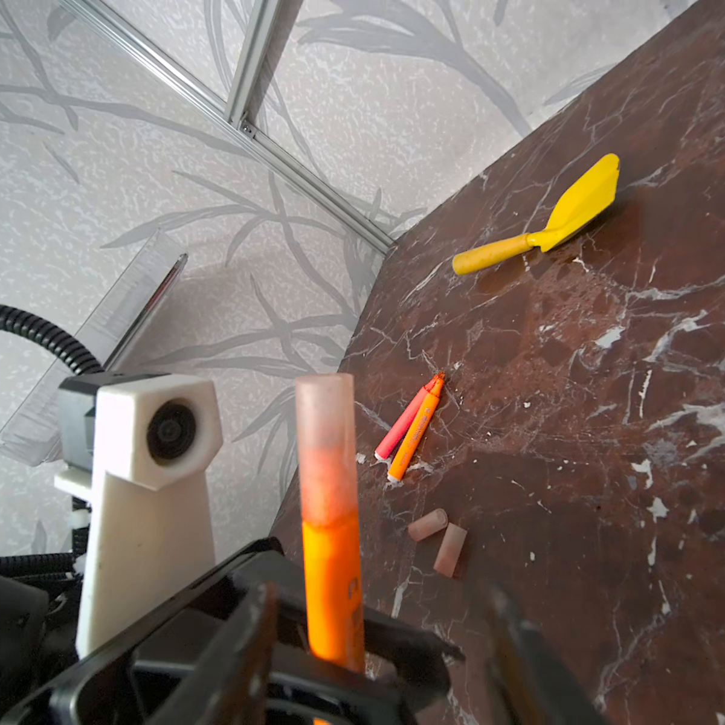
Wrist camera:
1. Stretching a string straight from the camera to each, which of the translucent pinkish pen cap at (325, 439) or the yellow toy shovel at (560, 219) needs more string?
the yellow toy shovel
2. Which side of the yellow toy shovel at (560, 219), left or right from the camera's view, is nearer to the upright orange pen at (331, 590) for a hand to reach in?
left
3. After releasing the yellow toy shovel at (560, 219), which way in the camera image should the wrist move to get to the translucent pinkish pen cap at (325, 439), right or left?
left
